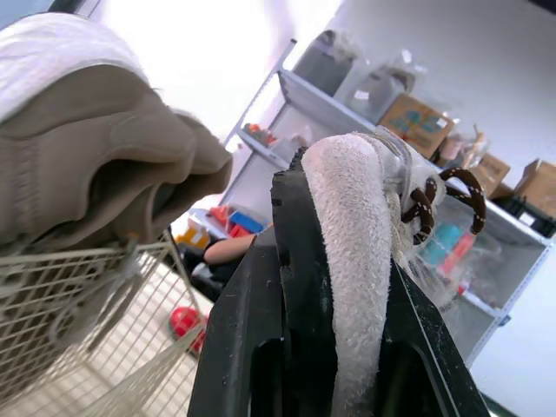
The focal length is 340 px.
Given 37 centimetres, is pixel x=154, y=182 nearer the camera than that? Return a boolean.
True
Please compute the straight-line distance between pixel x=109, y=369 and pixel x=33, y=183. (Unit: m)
Around 0.31 metres.
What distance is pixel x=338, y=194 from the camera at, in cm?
6 centimetres from the camera.
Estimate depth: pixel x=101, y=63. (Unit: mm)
Close to 184 millimetres.
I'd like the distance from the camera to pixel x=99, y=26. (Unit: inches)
It's about 8 inches away.
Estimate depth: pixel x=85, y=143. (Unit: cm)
Depth: 16 centimetres.
